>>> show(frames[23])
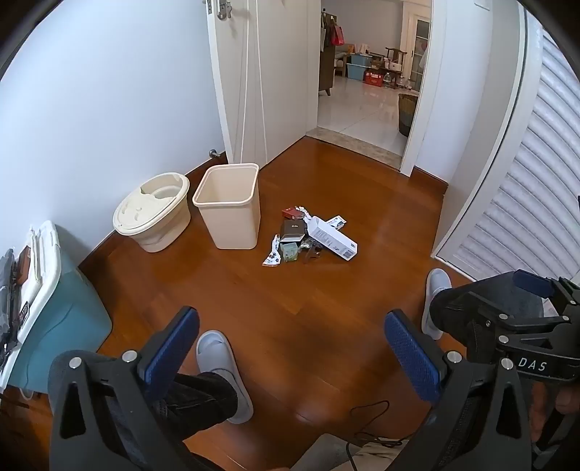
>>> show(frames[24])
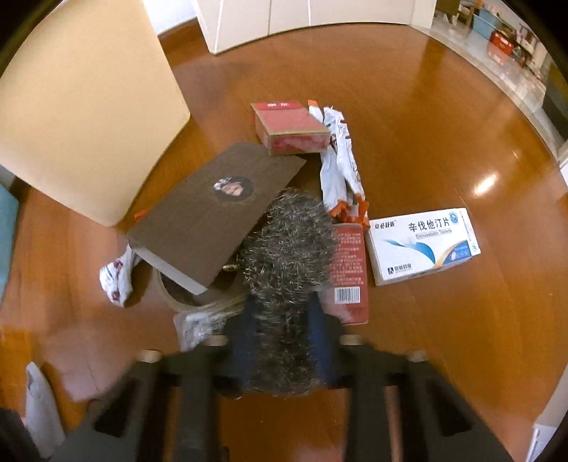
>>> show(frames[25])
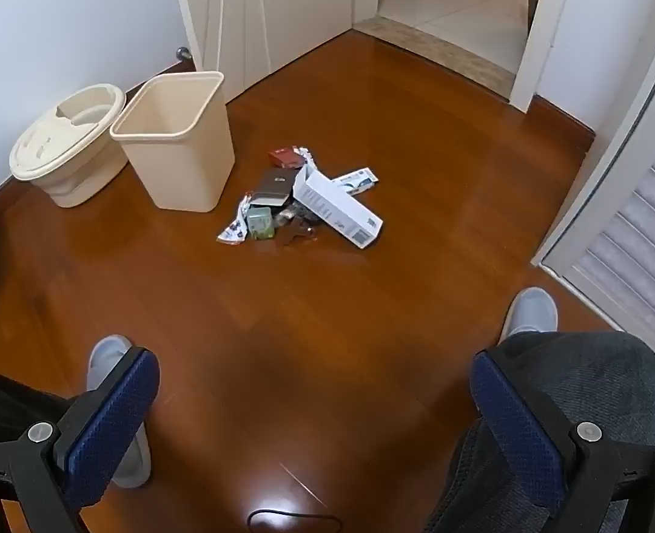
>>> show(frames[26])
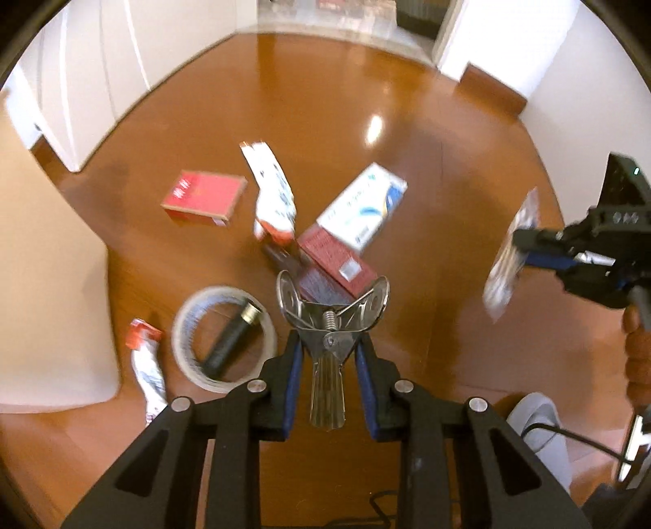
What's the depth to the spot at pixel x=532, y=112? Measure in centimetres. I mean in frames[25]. The camera is 110.1 centimetres from the spot at pixel x=532, y=112.
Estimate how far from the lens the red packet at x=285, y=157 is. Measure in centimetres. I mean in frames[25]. 90.5 centimetres, roughly.
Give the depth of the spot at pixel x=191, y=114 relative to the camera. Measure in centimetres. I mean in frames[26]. It's 33.7 centimetres away.
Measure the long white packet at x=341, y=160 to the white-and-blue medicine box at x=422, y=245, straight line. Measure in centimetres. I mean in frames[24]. About 11.7 centimetres.
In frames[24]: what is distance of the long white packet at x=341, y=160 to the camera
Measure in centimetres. The depth is 20.2 centimetres.
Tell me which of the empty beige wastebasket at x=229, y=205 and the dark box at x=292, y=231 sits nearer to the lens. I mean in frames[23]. That would be the empty beige wastebasket.
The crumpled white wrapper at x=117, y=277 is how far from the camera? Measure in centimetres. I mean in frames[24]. Approximately 19.9 centimetres.
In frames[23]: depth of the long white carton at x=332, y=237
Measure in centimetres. I'd say 77.1 centimetres.
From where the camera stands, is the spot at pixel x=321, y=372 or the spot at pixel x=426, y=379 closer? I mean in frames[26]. The nearer one is the spot at pixel x=321, y=372.
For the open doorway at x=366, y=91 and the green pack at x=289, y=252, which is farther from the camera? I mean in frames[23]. The open doorway lies farther out.
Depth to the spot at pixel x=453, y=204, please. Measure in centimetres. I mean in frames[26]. Around 31.2 centimetres.
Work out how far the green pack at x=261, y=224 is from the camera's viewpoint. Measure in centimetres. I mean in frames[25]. 77.1 centimetres or so.
